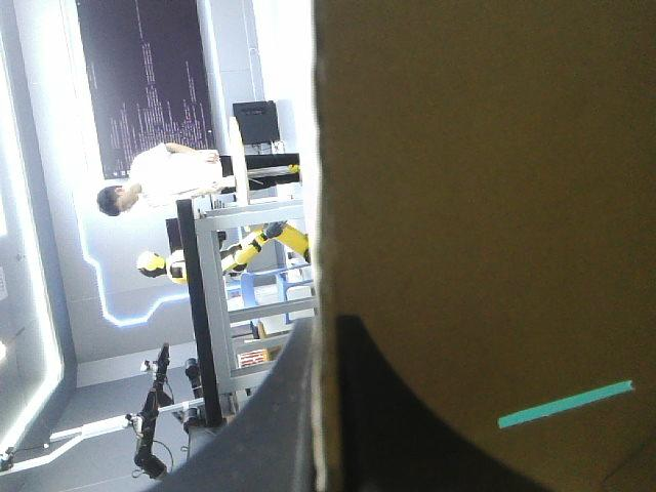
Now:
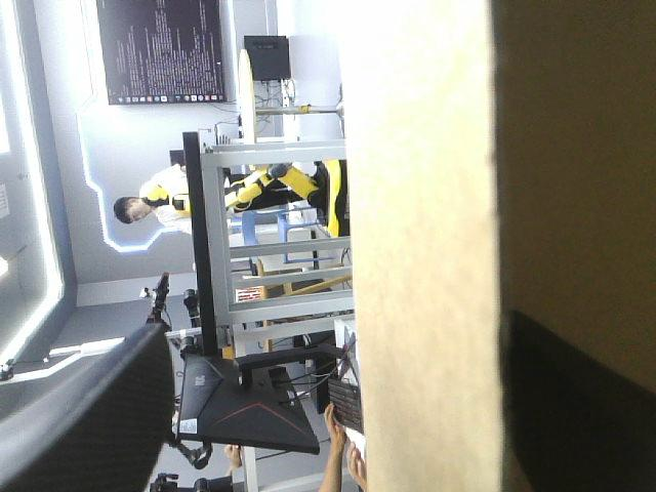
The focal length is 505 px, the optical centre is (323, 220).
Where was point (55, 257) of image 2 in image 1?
[54, 337]
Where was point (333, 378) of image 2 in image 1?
hidden
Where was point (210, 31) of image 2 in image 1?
[200, 102]
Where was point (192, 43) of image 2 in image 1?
[183, 114]
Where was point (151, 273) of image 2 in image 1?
[151, 345]
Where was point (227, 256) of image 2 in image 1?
[226, 321]
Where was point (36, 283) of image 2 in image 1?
[35, 366]
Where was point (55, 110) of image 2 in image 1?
[51, 189]
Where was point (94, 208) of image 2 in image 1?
[93, 284]
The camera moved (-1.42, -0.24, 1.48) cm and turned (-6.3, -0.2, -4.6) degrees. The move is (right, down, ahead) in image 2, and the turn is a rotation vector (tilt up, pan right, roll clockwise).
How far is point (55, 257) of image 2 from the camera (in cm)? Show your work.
Match in image 1: (54, 337)
Lens distortion: small
With the camera's turn undone = (54, 337) rotated by (6.3, 0.2, 4.6) degrees = (55, 258)
Disparity in y = 258 − 257 = 1 px, too small to triangulate
Depth by eye ≈ 541.5 cm
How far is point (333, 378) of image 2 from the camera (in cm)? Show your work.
Match in image 1: hidden, so can't triangulate
Depth by eye ≈ 162.4 cm
